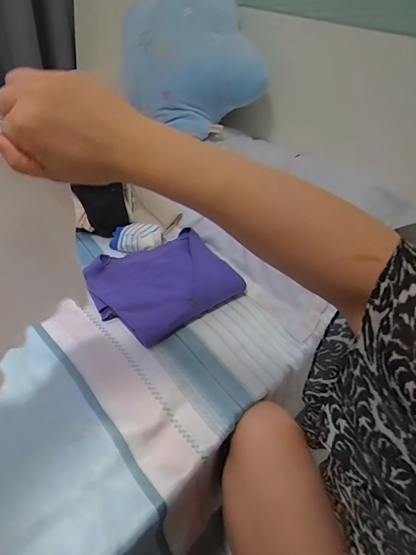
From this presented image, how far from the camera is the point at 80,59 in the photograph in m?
1.523

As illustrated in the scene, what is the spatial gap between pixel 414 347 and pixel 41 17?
1772mm

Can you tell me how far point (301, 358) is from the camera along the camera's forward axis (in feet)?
1.949

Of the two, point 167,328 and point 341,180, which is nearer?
point 167,328

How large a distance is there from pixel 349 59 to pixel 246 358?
57.3 cm

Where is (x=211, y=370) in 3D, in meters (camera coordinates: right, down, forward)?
(0.006, 0.143, 0.559)

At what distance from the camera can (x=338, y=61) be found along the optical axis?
2.309 feet

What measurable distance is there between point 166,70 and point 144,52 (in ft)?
0.251

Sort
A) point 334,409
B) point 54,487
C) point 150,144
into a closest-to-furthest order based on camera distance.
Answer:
1. point 150,144
2. point 334,409
3. point 54,487

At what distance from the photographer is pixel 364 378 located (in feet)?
0.887

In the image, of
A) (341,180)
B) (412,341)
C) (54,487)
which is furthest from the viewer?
(341,180)

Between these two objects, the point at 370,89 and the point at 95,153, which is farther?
the point at 370,89

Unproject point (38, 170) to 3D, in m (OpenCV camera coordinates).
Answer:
(-0.124, -0.078, 0.264)

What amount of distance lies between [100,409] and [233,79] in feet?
2.580

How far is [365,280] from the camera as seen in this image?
0.833 feet

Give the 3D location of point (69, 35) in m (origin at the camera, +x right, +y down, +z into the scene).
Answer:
(-0.567, -0.987, 1.476)

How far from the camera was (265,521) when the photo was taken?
456 mm

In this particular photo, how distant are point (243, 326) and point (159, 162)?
40.8cm

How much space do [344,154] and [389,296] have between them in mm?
629

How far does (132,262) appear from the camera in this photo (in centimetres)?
68.3

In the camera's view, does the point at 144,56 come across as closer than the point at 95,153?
No

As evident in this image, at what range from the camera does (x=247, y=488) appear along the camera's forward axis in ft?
1.545

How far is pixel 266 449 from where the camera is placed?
0.481 metres
